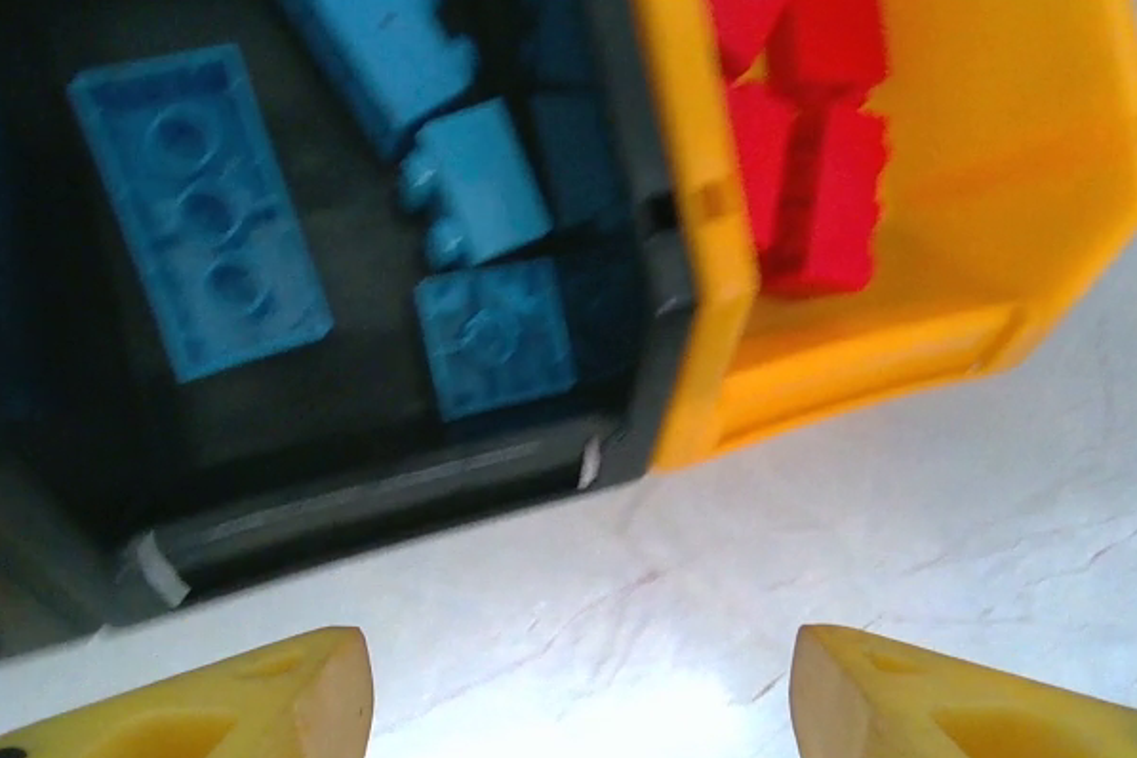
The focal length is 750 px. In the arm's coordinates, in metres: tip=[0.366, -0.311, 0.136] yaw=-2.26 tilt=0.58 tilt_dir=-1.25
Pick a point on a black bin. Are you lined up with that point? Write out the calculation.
Black bin: at (359, 515)
Spot straight below the gripper: (438, 531)
Gap right in the image ~ -0.022 m
Gap up in the image ~ 0.010 m
Image right, in the arm's axes = (cos(yaw), sin(yaw)) = (cos(-2.26), sin(-2.26)) = (-0.636, -0.772)
Image up, in the arm's axes = (-sin(yaw), cos(yaw)) = (0.772, -0.636)
Move = gap right * image right + gap up * image up = -0.022 * (-0.636, -0.772) + 0.010 * (0.772, -0.636) = (0.022, 0.011) m
Goal = tip + move = (0.366, -0.311) + (0.022, 0.011) = (0.388, -0.300) m
Length of the move = sqrt(0.022**2 + 0.011**2) = 0.025 m
Lined up (within 0.02 m)? 0.025 >= 0.02, so no
